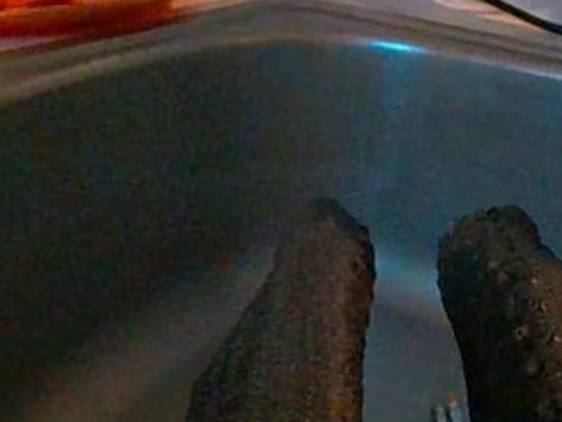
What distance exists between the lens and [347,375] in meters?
0.066

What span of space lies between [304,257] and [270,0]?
399 millimetres

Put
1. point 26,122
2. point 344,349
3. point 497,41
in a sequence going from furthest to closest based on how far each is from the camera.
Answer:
point 497,41 > point 26,122 > point 344,349

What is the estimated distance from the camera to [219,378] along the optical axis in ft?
0.227

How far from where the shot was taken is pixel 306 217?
10.0 centimetres

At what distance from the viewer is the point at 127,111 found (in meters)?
0.352

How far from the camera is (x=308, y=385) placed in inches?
2.54

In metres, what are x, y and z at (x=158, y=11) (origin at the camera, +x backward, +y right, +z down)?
(-0.404, -0.071, -0.117)

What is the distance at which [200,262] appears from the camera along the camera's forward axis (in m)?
0.414

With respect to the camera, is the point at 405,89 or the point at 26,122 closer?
the point at 26,122

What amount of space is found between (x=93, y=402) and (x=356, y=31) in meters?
0.257

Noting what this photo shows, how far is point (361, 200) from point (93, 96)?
182 millimetres

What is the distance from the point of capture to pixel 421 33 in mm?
413

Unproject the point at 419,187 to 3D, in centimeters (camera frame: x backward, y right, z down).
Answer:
(-42.6, 8.7, -1.5)

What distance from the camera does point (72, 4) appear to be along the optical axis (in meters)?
0.378

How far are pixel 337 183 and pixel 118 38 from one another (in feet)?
0.519

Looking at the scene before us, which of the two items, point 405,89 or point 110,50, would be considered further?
point 405,89

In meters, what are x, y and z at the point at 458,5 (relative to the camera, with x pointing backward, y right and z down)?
(-0.467, 0.125, -0.145)

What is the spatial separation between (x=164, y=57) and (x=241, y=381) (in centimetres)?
32.2

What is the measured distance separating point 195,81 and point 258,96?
43 millimetres

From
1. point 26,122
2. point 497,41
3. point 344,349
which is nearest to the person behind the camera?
point 344,349

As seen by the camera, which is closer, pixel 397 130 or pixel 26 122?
pixel 26 122

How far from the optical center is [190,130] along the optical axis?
386mm
